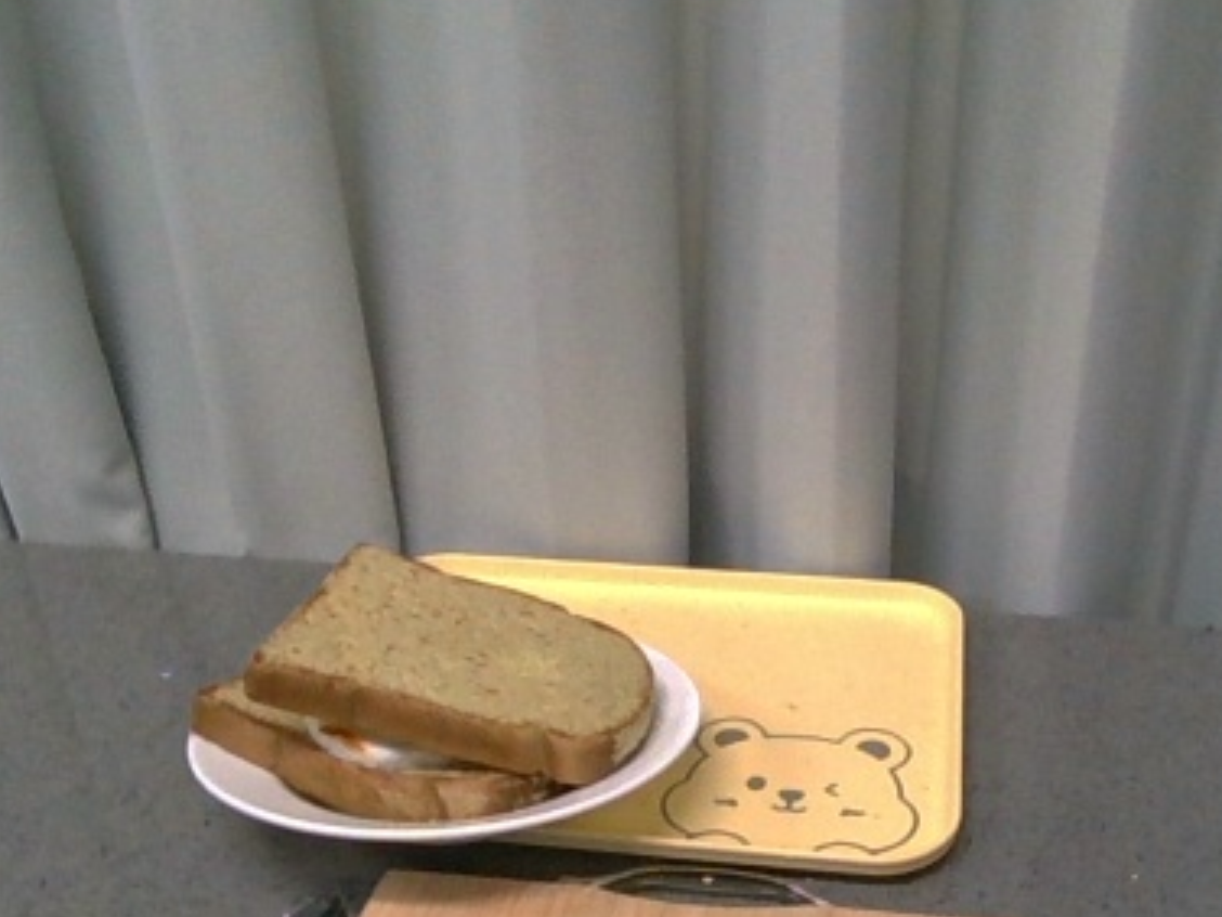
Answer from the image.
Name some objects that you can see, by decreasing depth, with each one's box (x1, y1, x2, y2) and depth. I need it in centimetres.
yellow tray: [426, 553, 965, 875], 58.9 cm
white plate: [188, 647, 699, 845], 48.2 cm
sandwich: [192, 546, 653, 823], 47.5 cm

